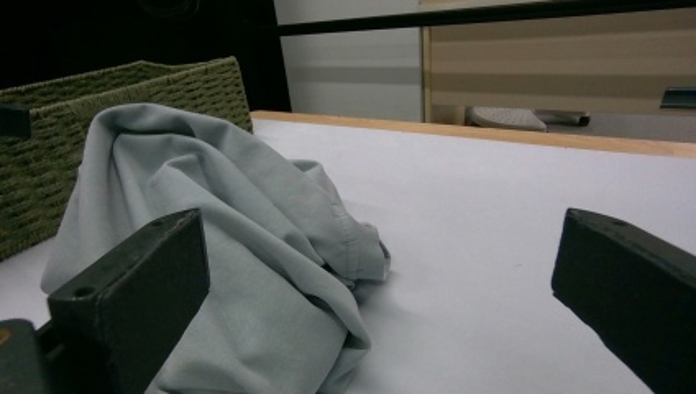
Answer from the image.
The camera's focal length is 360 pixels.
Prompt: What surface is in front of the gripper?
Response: A white tabletop with a wooden edge

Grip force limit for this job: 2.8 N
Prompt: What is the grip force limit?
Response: 2.8 N

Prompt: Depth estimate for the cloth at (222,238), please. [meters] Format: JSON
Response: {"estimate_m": 0.175}

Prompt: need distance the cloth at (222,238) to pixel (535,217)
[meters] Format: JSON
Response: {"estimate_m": 0.252}

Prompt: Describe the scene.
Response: A crumpled grey-blue piece of fabric lies on a white table, with a green woven basket behind it on the left. Two dark gripper jaws are spread apart in the foreground. Beyond the table there are pale panels and a dark area at the upper left.

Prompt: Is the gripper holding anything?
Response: No, its jaws are open and nothing is gripped between them

